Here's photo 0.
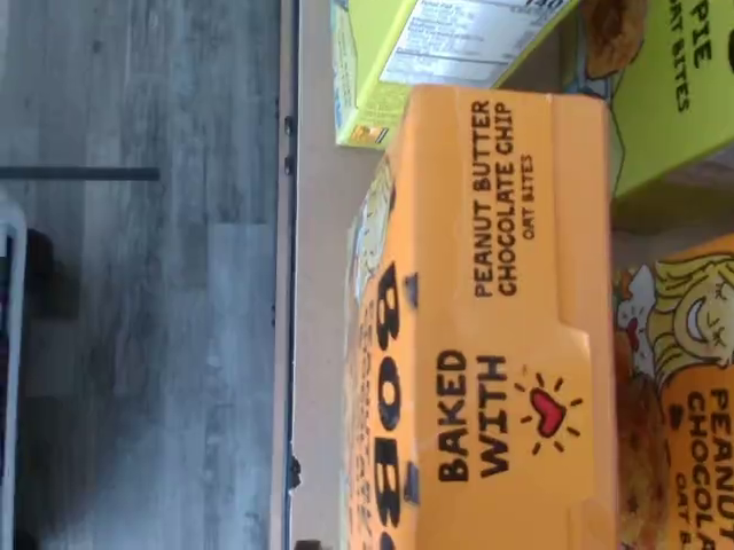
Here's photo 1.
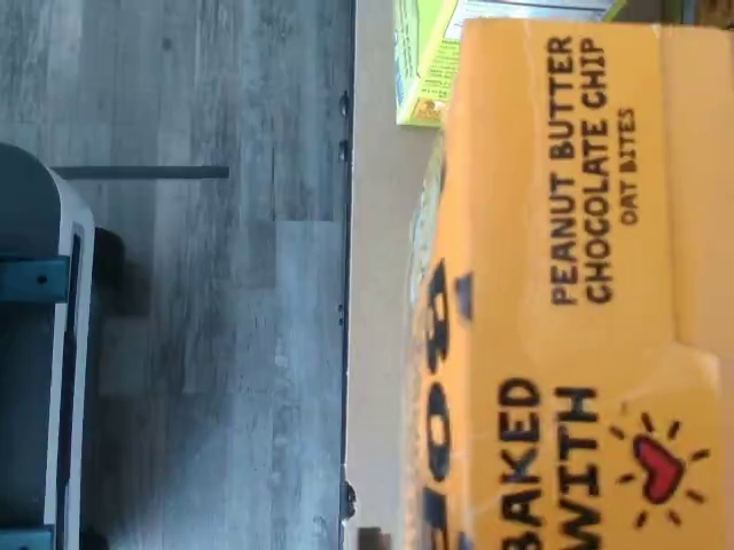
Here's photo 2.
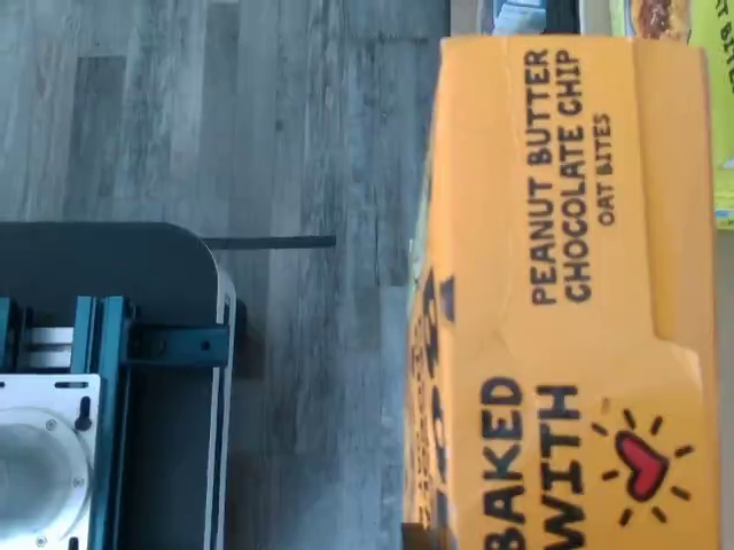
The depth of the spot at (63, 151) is 111 cm.
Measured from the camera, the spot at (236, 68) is 114 cm away.
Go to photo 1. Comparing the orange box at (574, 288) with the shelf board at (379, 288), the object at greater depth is the shelf board.
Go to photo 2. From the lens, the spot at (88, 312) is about 65 cm away.
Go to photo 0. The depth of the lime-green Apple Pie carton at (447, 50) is 22 cm.
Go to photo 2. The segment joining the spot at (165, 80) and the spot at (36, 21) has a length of 26 cm.
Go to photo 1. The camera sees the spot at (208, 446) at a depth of 94 cm.
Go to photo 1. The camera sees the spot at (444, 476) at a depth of 12 cm.
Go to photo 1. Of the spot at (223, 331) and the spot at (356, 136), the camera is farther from the spot at (223, 331).
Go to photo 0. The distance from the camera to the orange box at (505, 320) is 16 cm.
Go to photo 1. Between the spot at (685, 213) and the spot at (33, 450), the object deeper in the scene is the spot at (33, 450).
